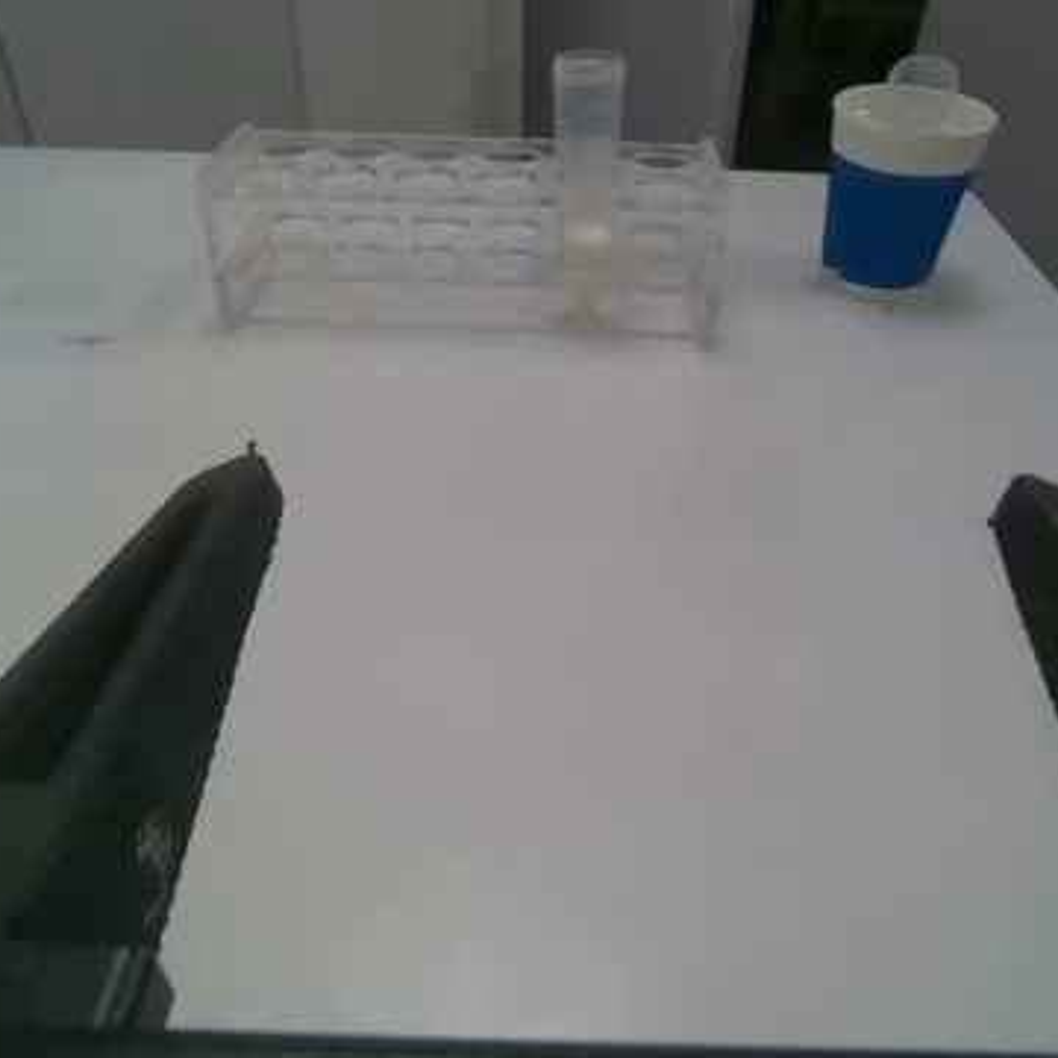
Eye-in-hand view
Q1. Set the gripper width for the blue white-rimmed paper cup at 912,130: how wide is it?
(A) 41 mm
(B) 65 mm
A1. B

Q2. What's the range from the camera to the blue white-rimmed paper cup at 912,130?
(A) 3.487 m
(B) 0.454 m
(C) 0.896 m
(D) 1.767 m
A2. B

